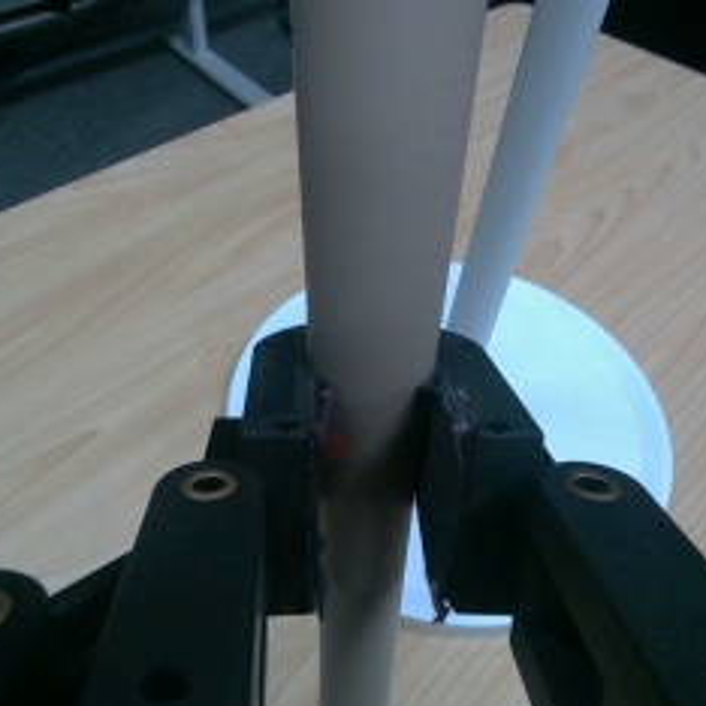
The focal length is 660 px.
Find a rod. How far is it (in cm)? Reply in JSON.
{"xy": [520, 167], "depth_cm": 21.6}
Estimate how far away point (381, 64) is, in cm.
6.3
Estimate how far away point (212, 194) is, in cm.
43.9
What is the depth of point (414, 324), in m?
0.081
